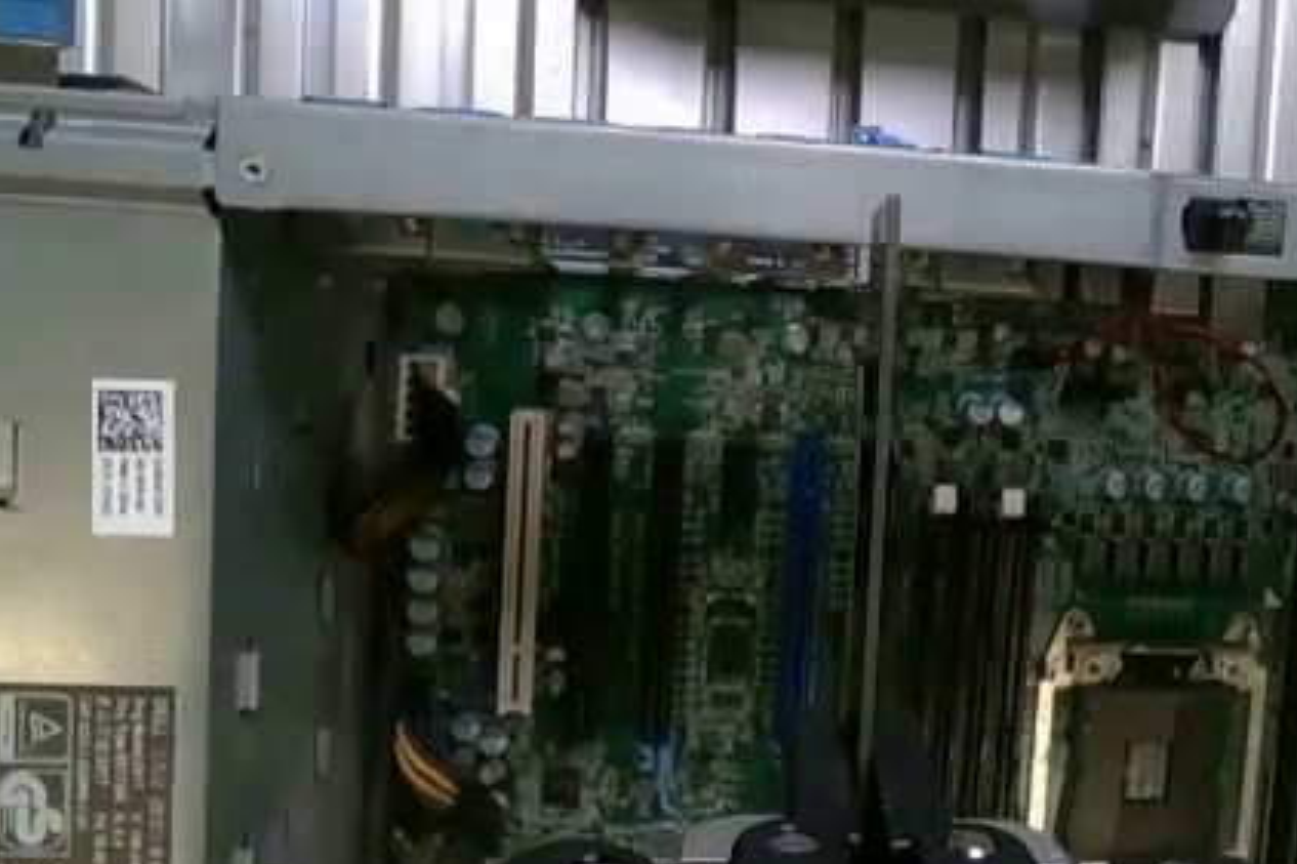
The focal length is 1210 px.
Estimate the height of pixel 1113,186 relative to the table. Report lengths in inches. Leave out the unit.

6.6

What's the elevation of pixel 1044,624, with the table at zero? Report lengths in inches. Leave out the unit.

0.6

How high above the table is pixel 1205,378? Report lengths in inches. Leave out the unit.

0.7

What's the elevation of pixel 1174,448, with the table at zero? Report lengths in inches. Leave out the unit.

0.7

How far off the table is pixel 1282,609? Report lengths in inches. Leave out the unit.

0.7

